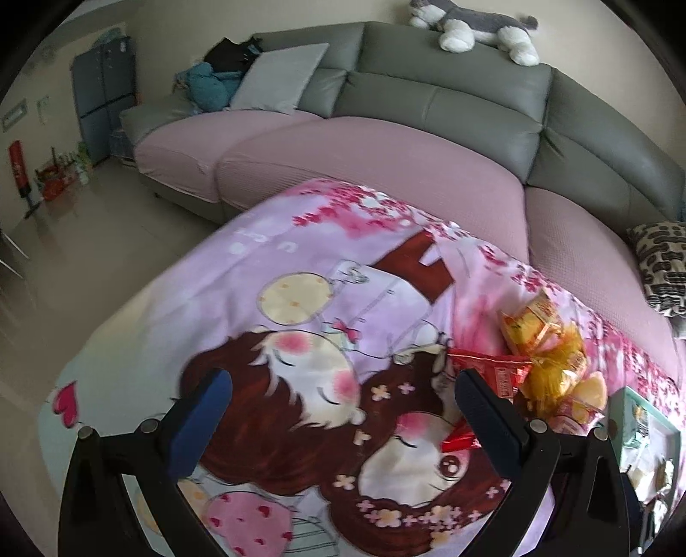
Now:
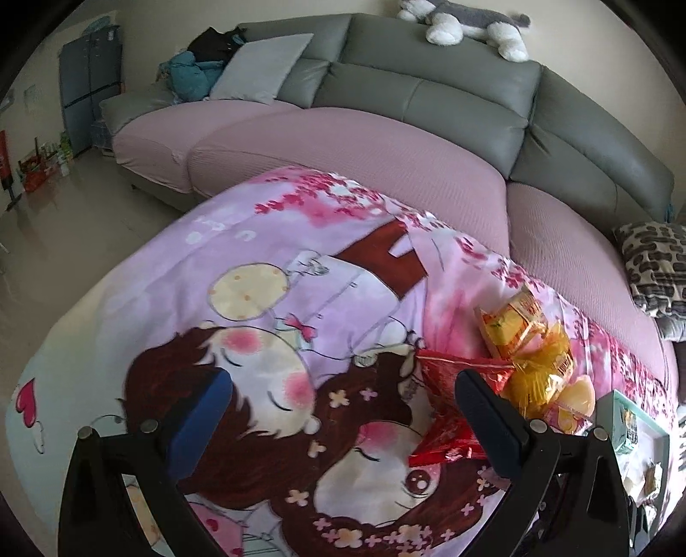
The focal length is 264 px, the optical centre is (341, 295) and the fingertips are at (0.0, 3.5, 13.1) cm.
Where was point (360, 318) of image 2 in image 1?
[398, 321]
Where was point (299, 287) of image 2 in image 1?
[342, 294]
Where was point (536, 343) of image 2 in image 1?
[552, 342]
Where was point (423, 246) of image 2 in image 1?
[449, 255]
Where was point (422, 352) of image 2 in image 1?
[452, 351]
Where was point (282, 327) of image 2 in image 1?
[330, 330]
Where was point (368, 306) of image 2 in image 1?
[404, 311]
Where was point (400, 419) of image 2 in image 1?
[434, 410]
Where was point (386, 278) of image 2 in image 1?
[418, 285]
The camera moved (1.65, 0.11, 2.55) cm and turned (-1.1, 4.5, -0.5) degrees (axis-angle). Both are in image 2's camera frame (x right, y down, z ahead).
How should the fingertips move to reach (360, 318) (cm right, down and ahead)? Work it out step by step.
Same point in image 1: (398, 321)
Lens distortion: too large to triangulate
Depth ≈ 20.9 cm
Right of the camera = (x - centre x) * depth / focal length = (360 - 341) * 20.9 / 264 = 1.5 cm
Down from the camera = (y - centre y) * depth / focal length = (318 - 295) * 20.9 / 264 = 1.8 cm
Offset = (right, down, depth) - fingertips = (1.5, 1.8, 20.9) - (0.0, 3.5, 13.1) = (1.5, -1.7, 7.8) cm
Between the fingers? no
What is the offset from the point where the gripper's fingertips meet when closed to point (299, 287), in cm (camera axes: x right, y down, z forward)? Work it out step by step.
Same point in image 1: (342, 294)
Lens distortion: small
Without the rotation = (342, 294) rotated by (1.1, -4.5, 0.5) degrees = (321, 289)
Shift in x = 321 - 299 = 22 px
Pixels from centre = 321 - 341 = -20 px
Depth = (focal length * move right - pixels from centre * move ahead) / shift = (264 * 1.65 - (-20) * 2.55) / 22 = (435.6 - (-51)) / 22 = 486.6 / 22 = 22.1 cm
Right of the camera = (x - centre x) * depth / focal length = (299 - 341) * 22.1 / 264 = -3.5 cm
Down from the camera = (y - centre y) * depth / focal length = (287 - 295) * 22.1 / 264 = -0.7 cm
Offset = (right, down, depth) - fingertips = (-3.5, -0.7, 22.1) - (0.0, 3.5, 13.1) = (-3.5, -4.2, 9.0) cm
Between the fingers? no
